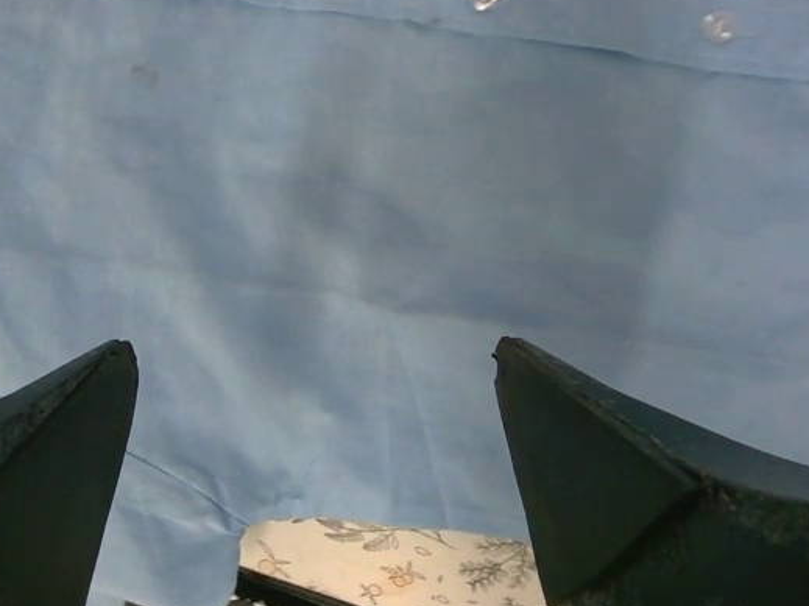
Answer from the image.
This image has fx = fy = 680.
lateral correction for the fabric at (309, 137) (meters) = left by 0.003
forward end effector travel left to the fabric (meters) = 0.149
